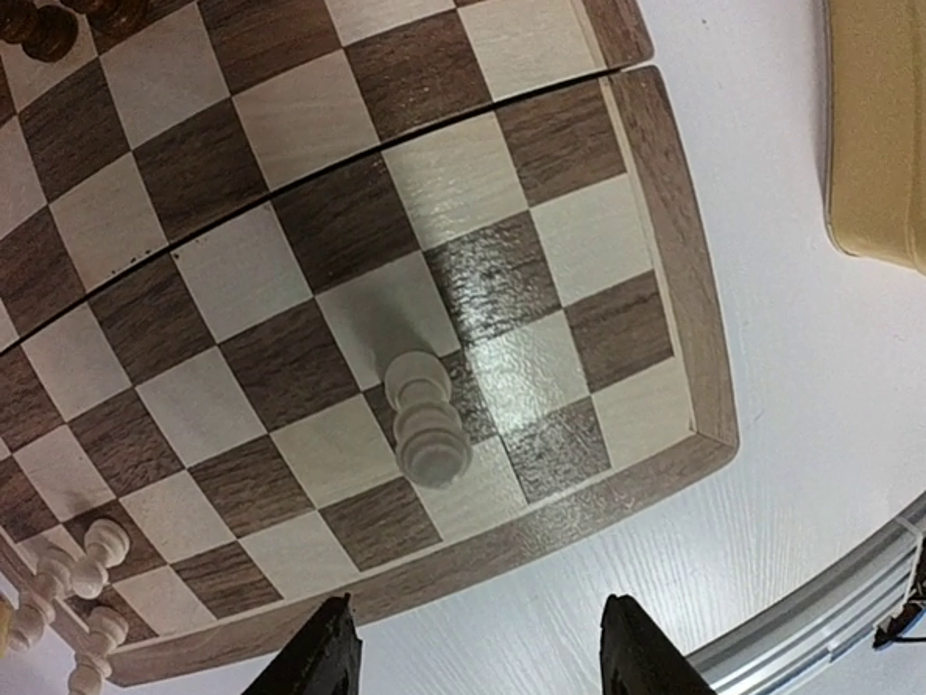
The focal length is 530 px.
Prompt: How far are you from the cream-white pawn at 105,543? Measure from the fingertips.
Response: 129 mm.

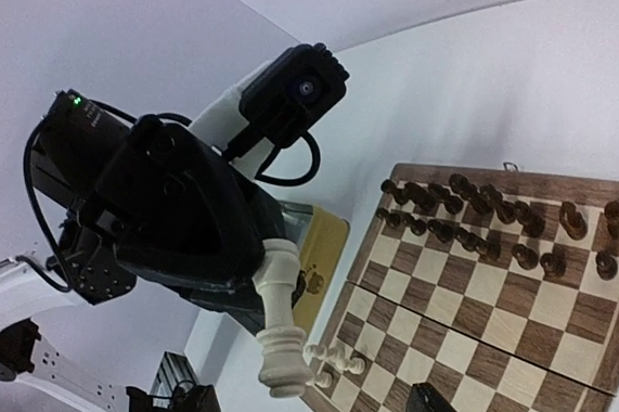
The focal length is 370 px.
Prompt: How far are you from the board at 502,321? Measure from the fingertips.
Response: 211 mm.

